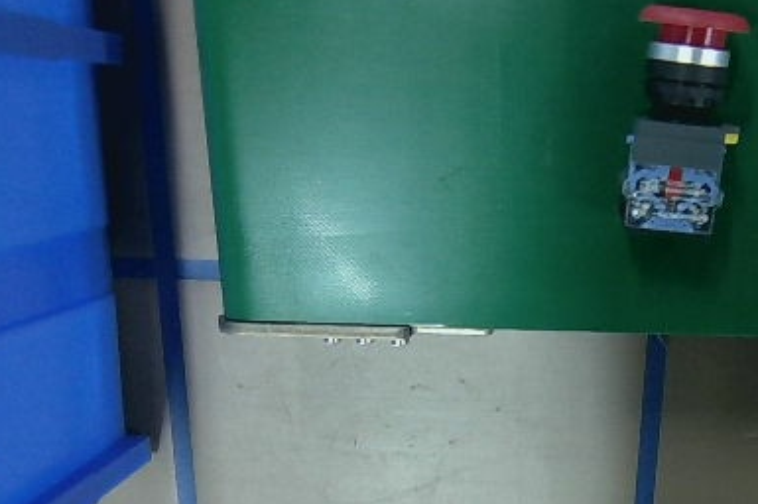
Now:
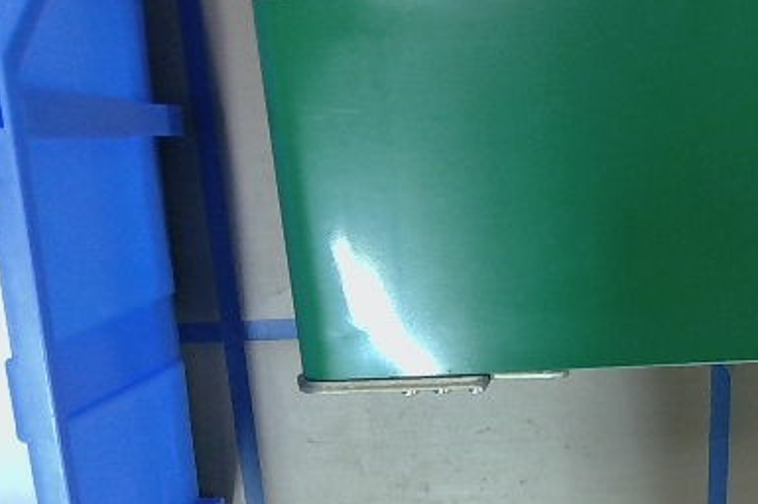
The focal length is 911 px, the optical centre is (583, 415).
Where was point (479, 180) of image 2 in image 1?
[407, 127]
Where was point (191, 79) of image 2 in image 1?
[134, 8]
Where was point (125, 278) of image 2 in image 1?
[48, 204]
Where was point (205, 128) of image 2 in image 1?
[146, 59]
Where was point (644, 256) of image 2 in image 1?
[572, 217]
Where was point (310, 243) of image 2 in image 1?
[234, 179]
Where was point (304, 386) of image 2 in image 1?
[224, 326]
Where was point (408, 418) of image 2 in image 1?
[339, 369]
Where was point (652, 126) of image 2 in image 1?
[585, 84]
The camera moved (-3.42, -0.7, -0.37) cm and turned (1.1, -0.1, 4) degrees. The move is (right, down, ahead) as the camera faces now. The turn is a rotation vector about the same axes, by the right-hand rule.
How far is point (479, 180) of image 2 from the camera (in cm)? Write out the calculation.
In image 1: (407, 127)
Lens distortion: small
Corrected for the turn = (407, 127) rotated by (-1.1, 0.1, -4) degrees = (391, 159)
Disparity in x = 391 - 479 = -88 px
Pixels from centre = 391 - 583 = -192 px
Depth = (focal length · move right - pixels from centre · move ahead) / disparity = (911 · (-3.42) - (-192) · (-0.37)) / (-88) = (-3115.62 - 71.04) / (-88) = -3186.66 / (-88) = 36.2 cm
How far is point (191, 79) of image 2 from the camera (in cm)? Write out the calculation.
In image 1: (134, 8)
Lens distortion: small
Corrected for the turn = (134, 8) rotated by (-1.1, 0.1, -4) degrees = (113, 61)
Disparity in x = 113 - 191 = -78 px
Pixels from centre = 113 - 583 = -470 px
Depth = (focal length · move right - pixels from centre · move ahead) / disparity = (911 · (-3.42) - (-470) · (-0.37)) / (-78) = (-3115.62 - 173.9) / (-78) = -3289.52 / (-78) = 42.2 cm
